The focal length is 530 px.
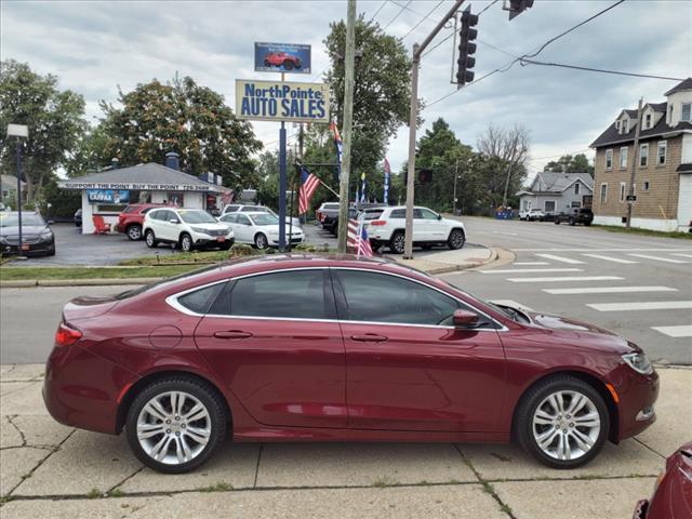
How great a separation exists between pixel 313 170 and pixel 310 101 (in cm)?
3271

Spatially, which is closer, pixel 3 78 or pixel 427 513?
pixel 427 513

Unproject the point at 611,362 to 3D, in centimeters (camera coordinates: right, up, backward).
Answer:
(185, -72, -367)

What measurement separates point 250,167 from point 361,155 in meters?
10.9

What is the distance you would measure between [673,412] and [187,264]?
13.0 metres

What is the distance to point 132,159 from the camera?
47719 millimetres

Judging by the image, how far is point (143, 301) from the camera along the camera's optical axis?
3785 millimetres

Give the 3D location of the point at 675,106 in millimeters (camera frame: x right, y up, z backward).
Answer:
(23617, 10975, -37688)

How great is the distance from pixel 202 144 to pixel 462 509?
161 feet

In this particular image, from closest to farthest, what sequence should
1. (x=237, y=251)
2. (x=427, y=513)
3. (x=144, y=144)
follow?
(x=427, y=513)
(x=237, y=251)
(x=144, y=144)

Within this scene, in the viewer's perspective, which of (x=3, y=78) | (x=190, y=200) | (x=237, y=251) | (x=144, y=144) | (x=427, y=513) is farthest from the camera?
(x=3, y=78)

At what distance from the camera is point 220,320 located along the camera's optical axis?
11.9 ft

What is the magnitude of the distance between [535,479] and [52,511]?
9.97 ft

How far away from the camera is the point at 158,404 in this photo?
3.53 m

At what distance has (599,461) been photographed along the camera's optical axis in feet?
12.5

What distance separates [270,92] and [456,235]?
9.24 m

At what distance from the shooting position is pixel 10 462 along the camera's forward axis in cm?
375

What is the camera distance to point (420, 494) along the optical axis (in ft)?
10.9

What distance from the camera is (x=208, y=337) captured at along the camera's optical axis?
3549 millimetres

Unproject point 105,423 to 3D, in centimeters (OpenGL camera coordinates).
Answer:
(-163, -111, -357)

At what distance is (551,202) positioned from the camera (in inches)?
2891

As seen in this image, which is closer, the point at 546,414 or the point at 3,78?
the point at 546,414

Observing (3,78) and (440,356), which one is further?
(3,78)
